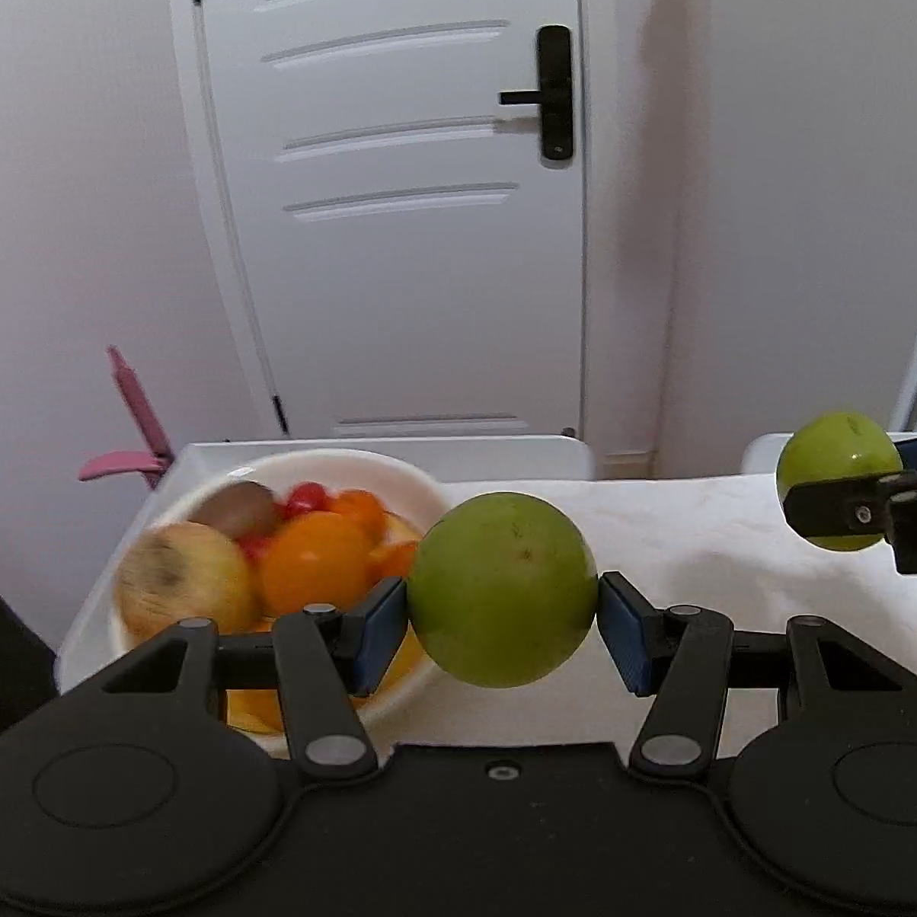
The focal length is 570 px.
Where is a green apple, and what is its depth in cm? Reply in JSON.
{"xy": [501, 584], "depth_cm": 12.6}
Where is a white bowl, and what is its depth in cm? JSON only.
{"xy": [404, 488], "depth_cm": 32.8}
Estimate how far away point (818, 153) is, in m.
0.475
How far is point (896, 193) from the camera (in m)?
0.358
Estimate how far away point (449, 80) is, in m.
0.908
